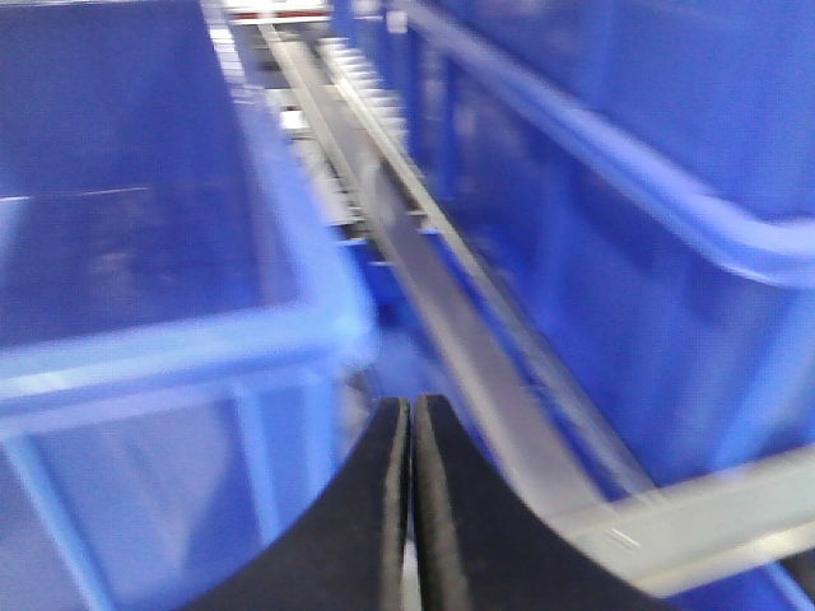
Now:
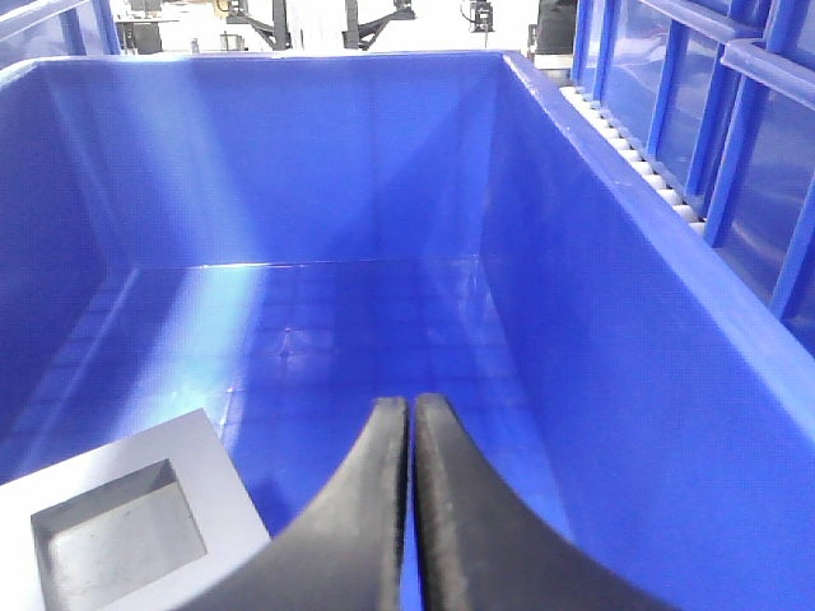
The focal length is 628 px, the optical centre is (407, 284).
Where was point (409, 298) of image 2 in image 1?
[162, 214]
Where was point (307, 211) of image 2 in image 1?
[56, 147]
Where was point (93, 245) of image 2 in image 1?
out of view
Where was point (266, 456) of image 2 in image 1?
[24, 339]
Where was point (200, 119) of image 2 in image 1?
out of view
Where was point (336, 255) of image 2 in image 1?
[94, 185]
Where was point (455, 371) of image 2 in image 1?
[197, 261]
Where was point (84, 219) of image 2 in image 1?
out of view
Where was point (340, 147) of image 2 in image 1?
[76, 84]
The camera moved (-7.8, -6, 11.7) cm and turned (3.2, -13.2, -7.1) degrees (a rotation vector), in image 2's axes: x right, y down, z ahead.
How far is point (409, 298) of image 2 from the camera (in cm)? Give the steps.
Match in image 1: (162, 214)
Lens distortion: small
Corrected for the turn = (162, 214) rotated by (-3.2, 13.2, 7.1) degrees = (326, 233)
Parallax in x = 326 − 409 = -83 px
Pixels from centre = 326 − 407 = -81 px
Depth = (focal length × move right − pixels from centre × move ahead) / parallax = (628 × (-7.8) − (-81) × 11.7) / (-83) = (-4898.4 − (-947.7)) / (-83) = -3950.7 / (-83) = 47.6 cm
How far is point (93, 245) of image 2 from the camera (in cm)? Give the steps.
Match in image 1: out of view, so can't triangulate
Estimated depth ≈ 49.1 cm
